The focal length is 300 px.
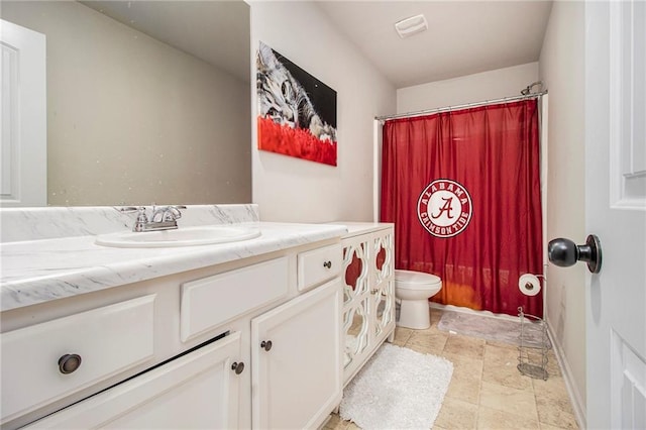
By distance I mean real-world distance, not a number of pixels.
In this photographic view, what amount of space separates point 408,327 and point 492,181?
138cm

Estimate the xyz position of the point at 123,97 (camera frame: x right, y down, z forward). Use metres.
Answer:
(-0.70, -0.42, 1.04)

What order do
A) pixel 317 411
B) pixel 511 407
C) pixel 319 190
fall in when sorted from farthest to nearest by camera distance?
1. pixel 319 190
2. pixel 511 407
3. pixel 317 411

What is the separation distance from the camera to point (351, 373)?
59.8 inches

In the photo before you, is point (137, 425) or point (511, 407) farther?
point (511, 407)

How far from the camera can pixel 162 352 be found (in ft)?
1.97

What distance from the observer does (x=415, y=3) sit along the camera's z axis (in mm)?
1994

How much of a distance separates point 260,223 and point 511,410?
1.48 metres

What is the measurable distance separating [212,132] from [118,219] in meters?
0.57

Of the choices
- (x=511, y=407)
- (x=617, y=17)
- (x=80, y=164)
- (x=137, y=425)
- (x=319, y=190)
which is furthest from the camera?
(x=319, y=190)

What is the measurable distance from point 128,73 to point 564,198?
2192 mm

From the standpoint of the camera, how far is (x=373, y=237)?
1.77 m

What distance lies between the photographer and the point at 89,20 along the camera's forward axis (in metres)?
0.96

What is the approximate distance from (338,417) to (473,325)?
150 centimetres

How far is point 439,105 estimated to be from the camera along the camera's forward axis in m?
3.21

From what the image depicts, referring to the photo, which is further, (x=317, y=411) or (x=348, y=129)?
(x=348, y=129)

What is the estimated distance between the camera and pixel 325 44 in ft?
6.98

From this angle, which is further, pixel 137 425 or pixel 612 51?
pixel 137 425

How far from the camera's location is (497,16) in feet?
6.95

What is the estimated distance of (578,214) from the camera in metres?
1.39

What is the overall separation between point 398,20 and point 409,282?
1.93 metres

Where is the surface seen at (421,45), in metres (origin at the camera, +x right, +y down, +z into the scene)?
(0.83, -1.43, 2.49)

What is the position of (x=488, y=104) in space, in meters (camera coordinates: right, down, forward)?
(1.35, -0.91, 2.42)
